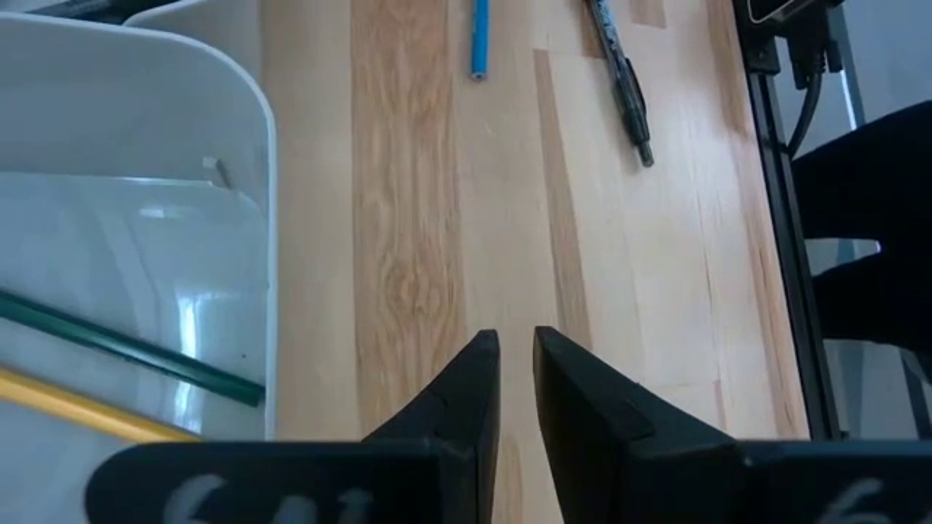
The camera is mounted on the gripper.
<question>If a cloth were dragged sideways across the view toward the left, which would be the final one it met, the blue pencil at column 481, row 34 or the yellow pencil at column 26, row 392?</question>
<answer>The yellow pencil.</answer>
<question>Looking at this photo directly, which side of the picture is the yellow pencil at column 26, row 392 on, right or left?</question>
<answer>Left.</answer>
<question>With y measured downward from the top of the image, whose center has the lower y number, the blue pencil at column 481, row 34 or the yellow pencil at column 26, row 392?</question>
<answer>The blue pencil.</answer>
